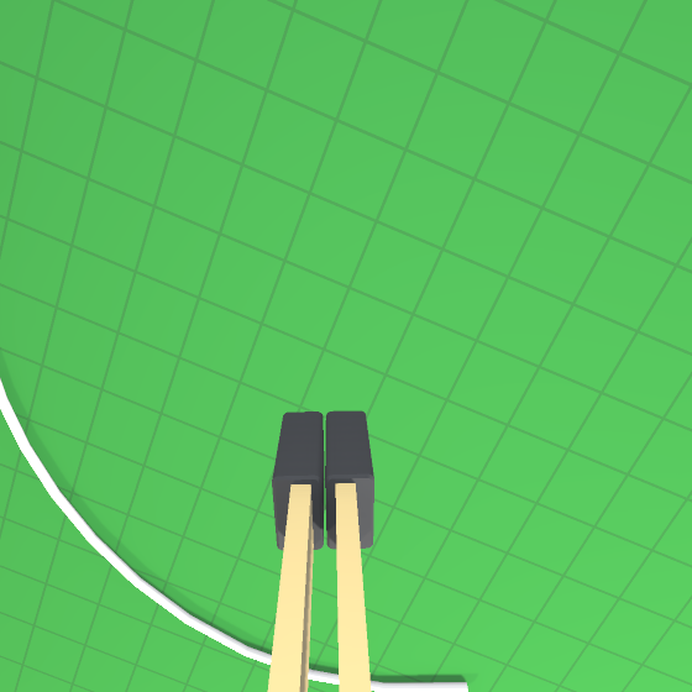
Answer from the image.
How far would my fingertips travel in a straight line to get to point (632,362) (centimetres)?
17.6 centimetres
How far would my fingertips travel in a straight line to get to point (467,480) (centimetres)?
15.4 centimetres
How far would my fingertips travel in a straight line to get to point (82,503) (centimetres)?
21.3 centimetres
